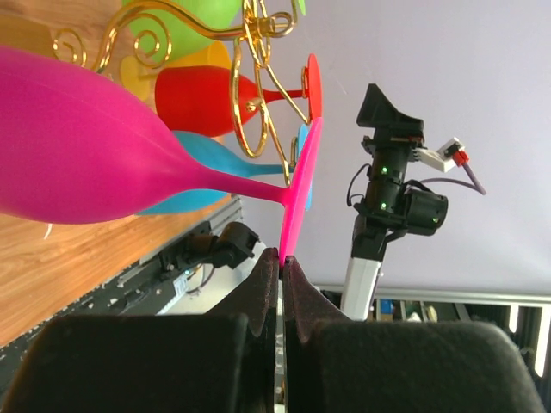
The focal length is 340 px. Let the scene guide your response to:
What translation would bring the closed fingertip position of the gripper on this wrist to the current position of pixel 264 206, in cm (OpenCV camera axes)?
(-4.8, -2.6, 86.0)

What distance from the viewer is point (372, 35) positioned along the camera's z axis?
2.623 ft

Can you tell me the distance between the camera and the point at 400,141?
532 mm

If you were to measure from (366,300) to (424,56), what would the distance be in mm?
579

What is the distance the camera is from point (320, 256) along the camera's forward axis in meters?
1.00

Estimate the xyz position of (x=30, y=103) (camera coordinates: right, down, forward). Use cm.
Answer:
(-9.8, -4.1, 12.9)

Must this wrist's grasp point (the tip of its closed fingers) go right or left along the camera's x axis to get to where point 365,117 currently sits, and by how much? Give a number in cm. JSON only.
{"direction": "right", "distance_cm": 13.7}

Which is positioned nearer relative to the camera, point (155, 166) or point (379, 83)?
point (155, 166)

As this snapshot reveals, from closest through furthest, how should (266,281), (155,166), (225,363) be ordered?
(225,363) < (266,281) < (155,166)

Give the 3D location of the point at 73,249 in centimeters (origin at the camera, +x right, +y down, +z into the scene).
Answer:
(-28.5, 5.4, 45.8)

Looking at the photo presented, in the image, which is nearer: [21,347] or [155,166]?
[155,166]

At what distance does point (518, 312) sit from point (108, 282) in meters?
4.28

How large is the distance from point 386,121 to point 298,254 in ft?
1.86

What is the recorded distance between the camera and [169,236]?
0.67 meters

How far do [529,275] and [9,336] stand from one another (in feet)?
3.50

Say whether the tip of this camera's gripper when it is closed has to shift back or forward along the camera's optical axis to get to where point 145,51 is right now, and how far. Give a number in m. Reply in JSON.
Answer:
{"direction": "forward", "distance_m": 0.126}

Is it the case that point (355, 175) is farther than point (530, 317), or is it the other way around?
point (530, 317)

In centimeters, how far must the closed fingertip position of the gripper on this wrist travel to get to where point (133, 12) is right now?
24.2

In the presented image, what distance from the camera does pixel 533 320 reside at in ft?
11.04

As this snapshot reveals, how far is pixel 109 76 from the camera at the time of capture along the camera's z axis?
0.52 m

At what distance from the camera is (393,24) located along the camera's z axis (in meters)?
0.78

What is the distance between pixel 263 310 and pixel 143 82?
0.61 meters

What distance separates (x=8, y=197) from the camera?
14.1cm

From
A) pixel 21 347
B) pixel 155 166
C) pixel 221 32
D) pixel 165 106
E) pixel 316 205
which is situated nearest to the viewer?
pixel 155 166

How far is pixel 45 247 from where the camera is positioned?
418mm

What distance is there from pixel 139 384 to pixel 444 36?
0.93 metres

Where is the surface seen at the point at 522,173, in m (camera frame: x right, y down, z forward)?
(0.580, -0.087, 0.799)
